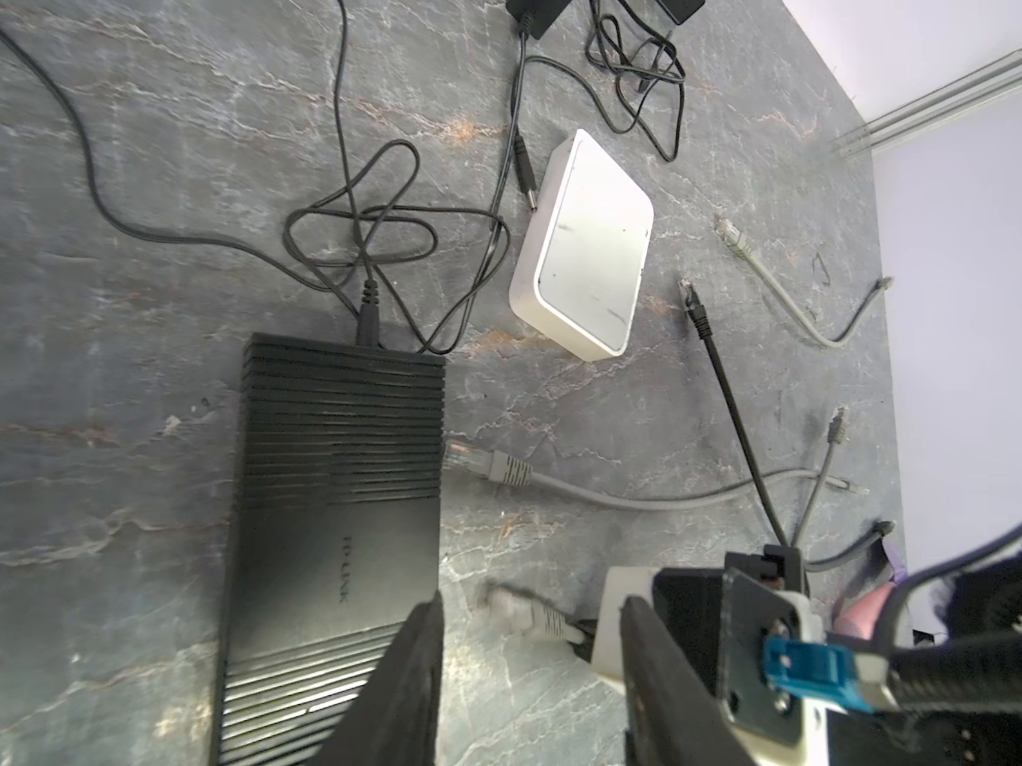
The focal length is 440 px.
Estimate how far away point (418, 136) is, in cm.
20.5
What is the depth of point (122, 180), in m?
0.140
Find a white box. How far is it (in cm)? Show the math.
Position in the image: (576, 282)
Edges: (560, 343), (613, 160)
Size in pixels = sqrt((613 - 560)**2 + (343 - 160)**2) = 191 px
True size ~ 10.7 cm
Depth = focal length * true size / size in pixels = 440 * 10.7 / 191 = 24.6 cm
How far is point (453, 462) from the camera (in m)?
0.192
